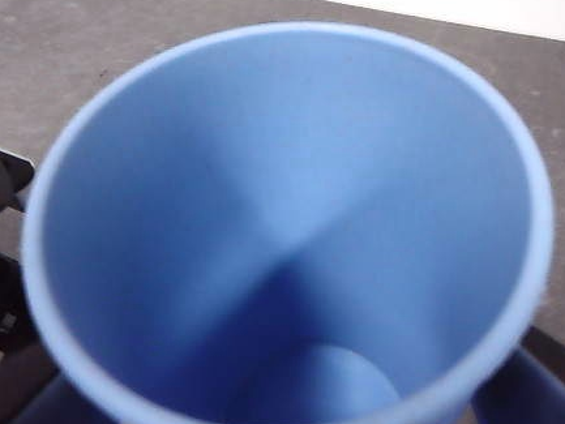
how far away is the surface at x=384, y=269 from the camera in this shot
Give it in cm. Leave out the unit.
14.4
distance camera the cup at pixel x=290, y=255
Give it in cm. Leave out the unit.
15.2
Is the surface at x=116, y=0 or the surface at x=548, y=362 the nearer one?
surface at x=548, y=362
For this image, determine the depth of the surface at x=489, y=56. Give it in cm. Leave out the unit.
70.5
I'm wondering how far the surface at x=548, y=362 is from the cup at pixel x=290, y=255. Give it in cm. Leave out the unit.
6.7
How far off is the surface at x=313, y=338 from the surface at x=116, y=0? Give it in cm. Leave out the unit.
79.9
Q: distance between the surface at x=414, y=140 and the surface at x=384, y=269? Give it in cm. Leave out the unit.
4.0
